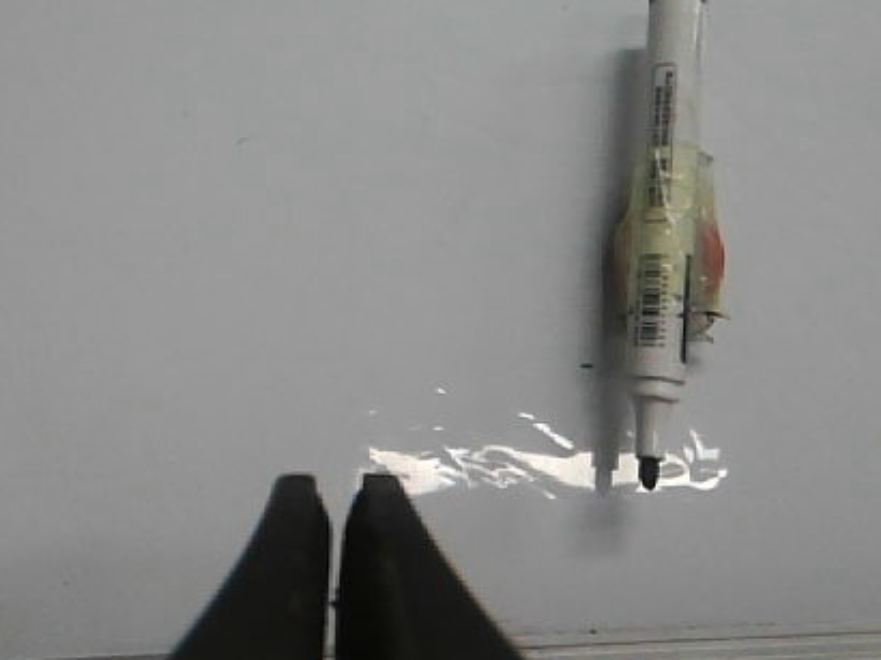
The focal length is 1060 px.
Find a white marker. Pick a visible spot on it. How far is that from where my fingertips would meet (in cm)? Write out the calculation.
Where the fingertips would meet: at (332, 550), depth: about 11.6 cm
White marker: at (667, 233), depth: about 26.6 cm
Ahead = object depth - fingertip depth = 26.6 - 11.6 = 15.0 cm
Right of the fingertips: about 8.3 cm
Down from the fingertips: about -3.7 cm
Distance = sqrt(ahead^2 + right^2 + down^2) = sqrt(15.0^2 + 8.3^2 + (-3.7)^2) = 17.5 cm
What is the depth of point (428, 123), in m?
0.300
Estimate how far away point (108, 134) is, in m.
0.294
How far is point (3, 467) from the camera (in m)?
0.273
